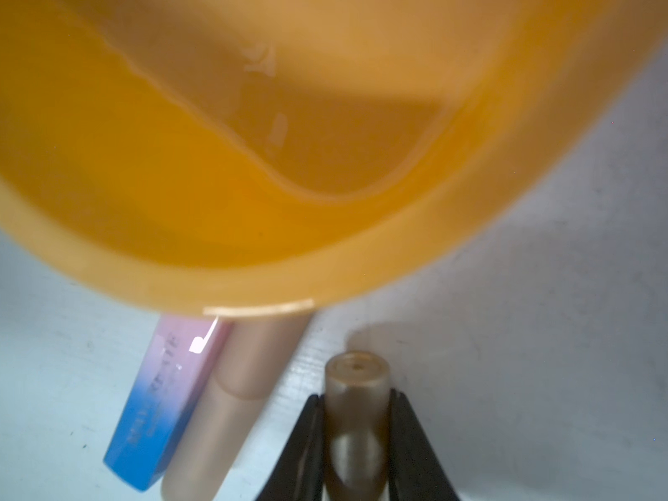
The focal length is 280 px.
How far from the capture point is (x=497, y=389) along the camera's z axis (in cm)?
8.8

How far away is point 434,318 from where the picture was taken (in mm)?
91

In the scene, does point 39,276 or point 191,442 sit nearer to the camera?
point 191,442

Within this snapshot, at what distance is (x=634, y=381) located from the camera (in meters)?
0.079

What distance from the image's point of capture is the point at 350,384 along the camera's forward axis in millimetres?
79

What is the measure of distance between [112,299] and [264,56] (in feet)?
0.342

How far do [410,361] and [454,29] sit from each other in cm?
9.6

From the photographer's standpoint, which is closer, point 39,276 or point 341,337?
point 341,337

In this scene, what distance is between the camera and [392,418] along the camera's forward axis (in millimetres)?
83

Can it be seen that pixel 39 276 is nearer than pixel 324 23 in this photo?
No

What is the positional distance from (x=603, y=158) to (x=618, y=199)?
0.012 m

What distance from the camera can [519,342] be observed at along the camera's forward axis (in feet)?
0.281

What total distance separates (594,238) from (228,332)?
4.50 inches

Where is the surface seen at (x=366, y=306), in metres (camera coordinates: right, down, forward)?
(0.011, 0.018, 0.096)

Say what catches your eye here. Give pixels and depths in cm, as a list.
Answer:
- tan lipstick (356, 373): 8.4 cm

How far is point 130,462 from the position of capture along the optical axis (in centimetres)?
9.9

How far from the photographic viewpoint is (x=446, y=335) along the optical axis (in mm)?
91

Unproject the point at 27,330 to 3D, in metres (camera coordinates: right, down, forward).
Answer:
(-0.130, 0.032, 0.129)
